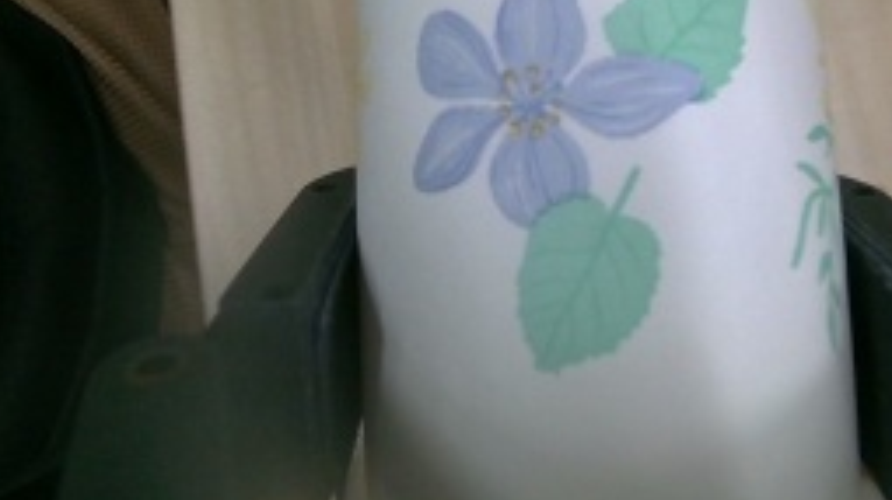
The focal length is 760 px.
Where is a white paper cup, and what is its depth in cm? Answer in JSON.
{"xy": [613, 424], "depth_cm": 5.7}
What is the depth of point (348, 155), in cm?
17.4
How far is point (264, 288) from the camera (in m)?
0.064
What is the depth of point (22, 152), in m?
0.233
